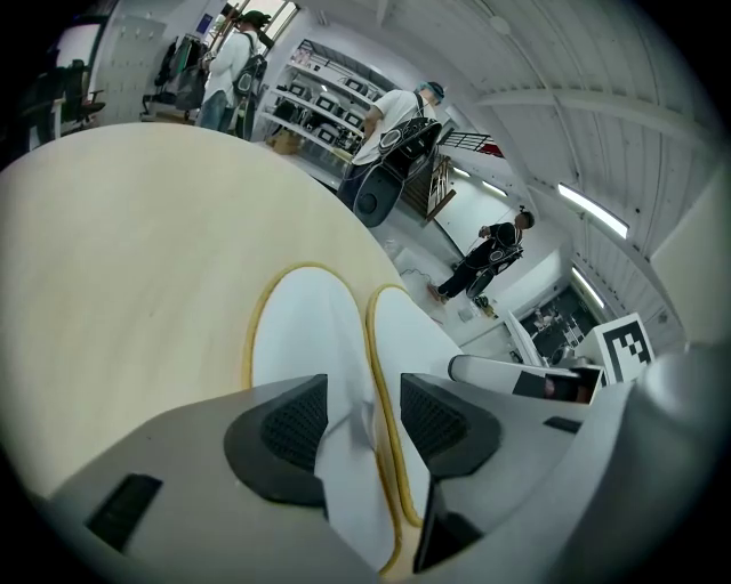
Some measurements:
Identify the one closer to the camera: the spot at pixel (465, 280) or the spot at pixel (475, 161).
The spot at pixel (465, 280)
Guess how far the spot at pixel (279, 259) is from the lens. Use feet.
0.7 feet
Does the camera see the spot at pixel (487, 233) from a shorter distance than the spot at pixel (439, 202)?
Yes
How far from the camera would you say the spot at pixel (338, 235) is, in feet?
1.0 feet
